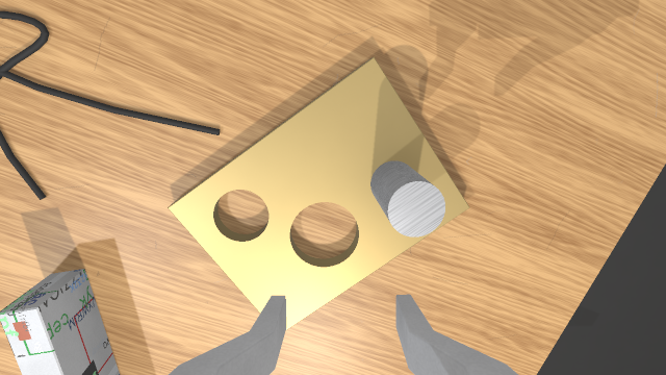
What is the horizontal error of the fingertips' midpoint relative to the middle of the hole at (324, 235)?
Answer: 0.022 meters
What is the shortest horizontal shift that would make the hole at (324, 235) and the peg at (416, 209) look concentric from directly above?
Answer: 0.057 meters
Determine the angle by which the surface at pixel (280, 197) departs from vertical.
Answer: 90°
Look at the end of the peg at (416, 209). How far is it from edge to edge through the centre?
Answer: 0.030 meters
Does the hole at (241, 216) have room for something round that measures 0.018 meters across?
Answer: yes
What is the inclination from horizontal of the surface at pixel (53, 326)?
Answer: 90°
